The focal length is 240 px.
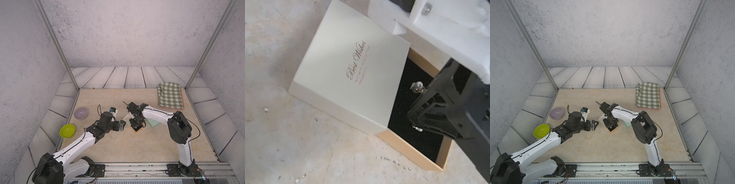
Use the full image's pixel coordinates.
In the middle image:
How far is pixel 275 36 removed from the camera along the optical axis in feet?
0.765

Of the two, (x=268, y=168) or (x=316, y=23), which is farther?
(x=316, y=23)

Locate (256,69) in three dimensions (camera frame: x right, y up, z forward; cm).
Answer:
(-10.3, 2.0, 21.9)

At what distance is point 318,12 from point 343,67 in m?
0.083

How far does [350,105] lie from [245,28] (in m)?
0.123

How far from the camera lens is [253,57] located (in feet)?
0.722

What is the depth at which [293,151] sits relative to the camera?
216 millimetres

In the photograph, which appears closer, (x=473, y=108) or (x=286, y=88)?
(x=473, y=108)

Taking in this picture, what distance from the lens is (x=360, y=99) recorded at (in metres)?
0.212

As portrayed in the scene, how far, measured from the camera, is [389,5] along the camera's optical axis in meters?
0.142

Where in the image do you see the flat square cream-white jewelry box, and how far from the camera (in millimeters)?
(348,71), 214 millimeters

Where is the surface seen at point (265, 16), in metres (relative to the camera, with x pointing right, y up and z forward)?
(-0.102, 0.071, 0.234)

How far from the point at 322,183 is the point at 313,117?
0.178 feet

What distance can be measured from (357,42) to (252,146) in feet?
0.407

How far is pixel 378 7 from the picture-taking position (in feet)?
0.477

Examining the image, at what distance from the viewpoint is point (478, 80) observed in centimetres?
13.8

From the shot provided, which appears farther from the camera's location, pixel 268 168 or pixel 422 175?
pixel 422 175

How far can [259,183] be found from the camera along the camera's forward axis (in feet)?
0.655
